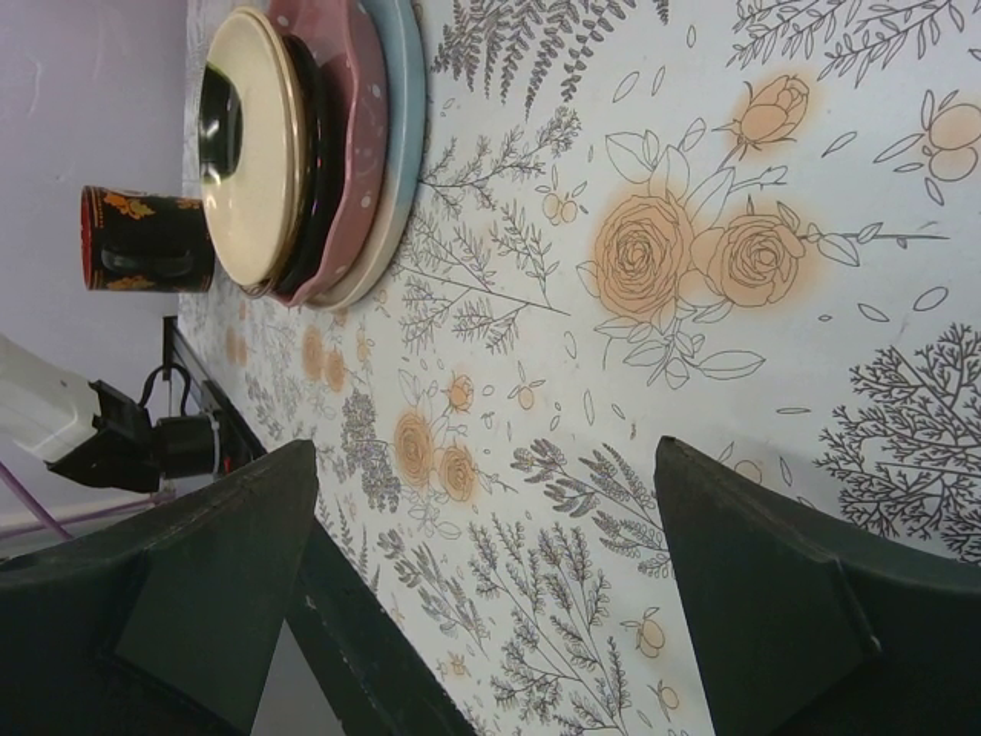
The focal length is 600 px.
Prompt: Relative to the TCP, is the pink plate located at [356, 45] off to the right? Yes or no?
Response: No.

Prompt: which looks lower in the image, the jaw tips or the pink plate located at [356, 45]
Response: The jaw tips are lower in the image.

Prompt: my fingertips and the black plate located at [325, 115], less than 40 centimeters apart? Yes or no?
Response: Yes.

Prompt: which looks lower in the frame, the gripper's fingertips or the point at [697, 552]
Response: The point at [697, 552] is lower in the frame.

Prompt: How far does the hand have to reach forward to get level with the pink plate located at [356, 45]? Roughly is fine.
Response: Close to 23 centimeters.

